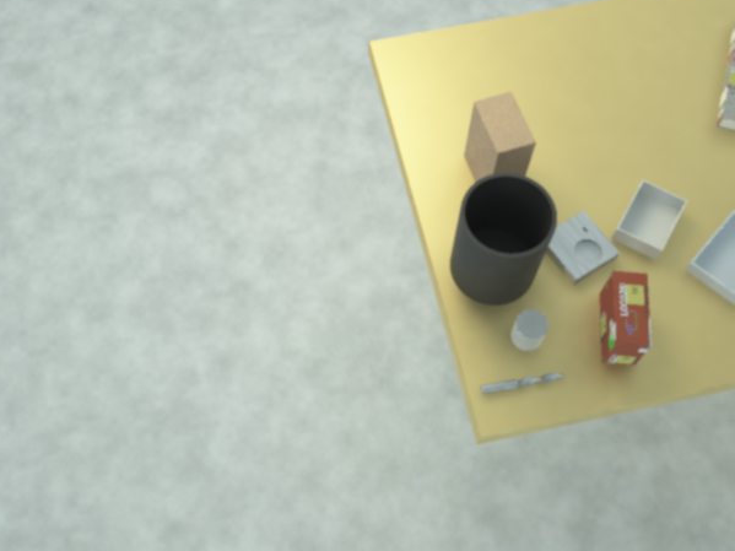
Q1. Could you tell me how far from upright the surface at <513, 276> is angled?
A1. 0 deg

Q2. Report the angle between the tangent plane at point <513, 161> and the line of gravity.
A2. 0 deg

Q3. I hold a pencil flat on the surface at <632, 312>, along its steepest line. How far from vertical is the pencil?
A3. 90 deg

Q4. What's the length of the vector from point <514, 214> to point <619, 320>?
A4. 175 millimeters

